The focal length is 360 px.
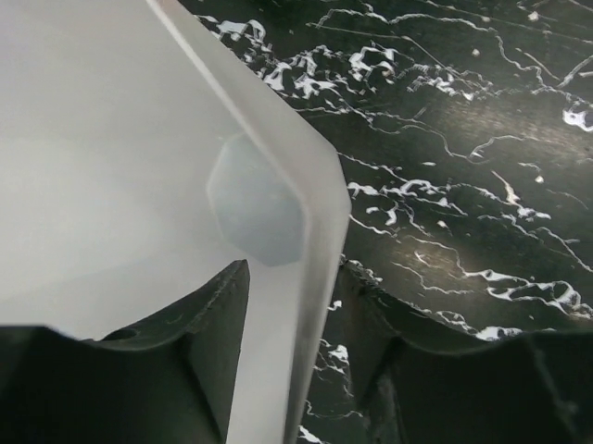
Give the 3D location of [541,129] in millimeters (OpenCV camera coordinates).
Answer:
(213, -84, 313)

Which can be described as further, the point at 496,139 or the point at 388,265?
the point at 388,265

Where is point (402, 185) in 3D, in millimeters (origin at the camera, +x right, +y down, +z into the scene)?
(102, -39, 353)

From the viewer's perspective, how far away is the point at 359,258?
37.8 cm

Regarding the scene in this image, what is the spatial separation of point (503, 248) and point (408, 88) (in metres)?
0.176

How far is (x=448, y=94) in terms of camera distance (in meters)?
0.327

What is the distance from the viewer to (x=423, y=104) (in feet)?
1.096

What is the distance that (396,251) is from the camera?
36.6 cm

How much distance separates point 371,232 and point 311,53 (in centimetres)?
18.7

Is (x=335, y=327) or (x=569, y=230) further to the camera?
(x=335, y=327)

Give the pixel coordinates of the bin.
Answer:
[279, 371]

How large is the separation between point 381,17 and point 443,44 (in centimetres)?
6.2

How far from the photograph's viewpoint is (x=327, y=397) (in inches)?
16.49

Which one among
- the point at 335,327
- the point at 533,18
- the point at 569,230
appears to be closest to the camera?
the point at 533,18

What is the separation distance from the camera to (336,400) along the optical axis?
1.366ft

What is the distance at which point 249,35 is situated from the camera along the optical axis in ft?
1.198

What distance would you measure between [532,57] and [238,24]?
0.275m

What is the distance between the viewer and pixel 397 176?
1.157ft
